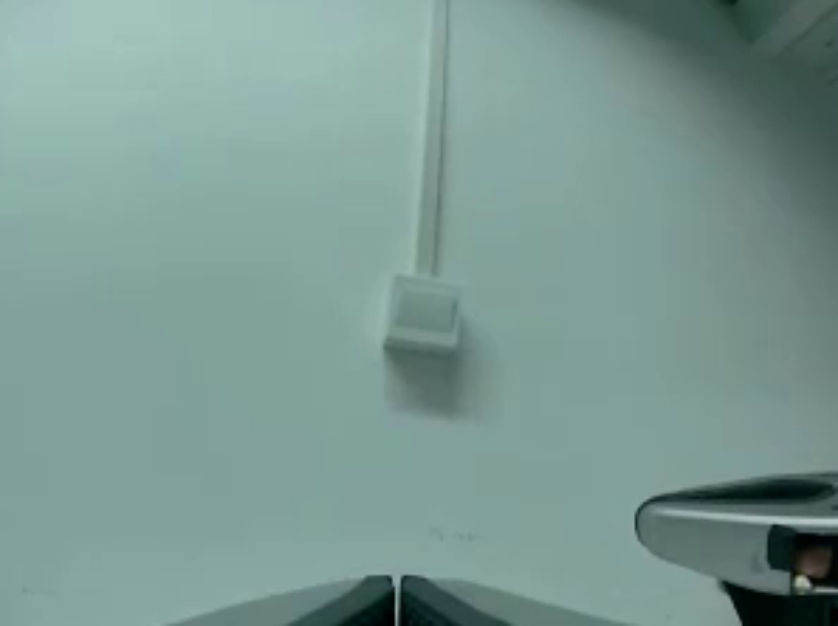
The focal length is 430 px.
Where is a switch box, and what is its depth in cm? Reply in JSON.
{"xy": [421, 317], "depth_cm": 49.3}
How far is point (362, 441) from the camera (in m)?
0.501
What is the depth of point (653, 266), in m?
0.617
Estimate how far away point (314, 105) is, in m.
0.559
